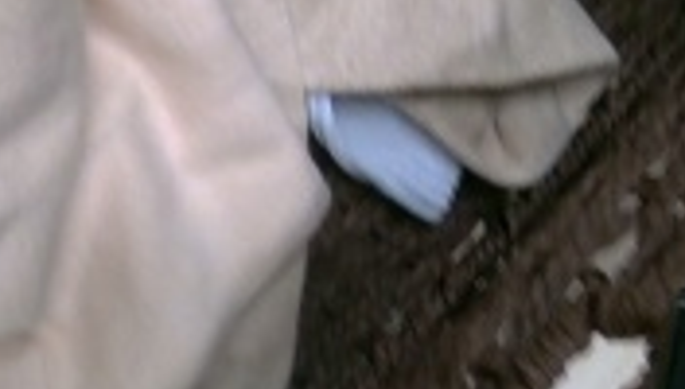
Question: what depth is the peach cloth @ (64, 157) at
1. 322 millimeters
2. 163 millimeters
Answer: 2

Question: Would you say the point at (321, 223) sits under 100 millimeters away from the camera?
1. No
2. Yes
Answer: 1

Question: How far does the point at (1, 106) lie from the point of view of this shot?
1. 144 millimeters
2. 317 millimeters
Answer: 1

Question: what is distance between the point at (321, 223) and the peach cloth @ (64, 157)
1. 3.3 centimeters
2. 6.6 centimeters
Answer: 2

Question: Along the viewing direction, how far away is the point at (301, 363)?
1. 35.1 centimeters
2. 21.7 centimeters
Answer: 2

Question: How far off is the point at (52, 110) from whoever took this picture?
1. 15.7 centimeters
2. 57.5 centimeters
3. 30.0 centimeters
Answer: 1

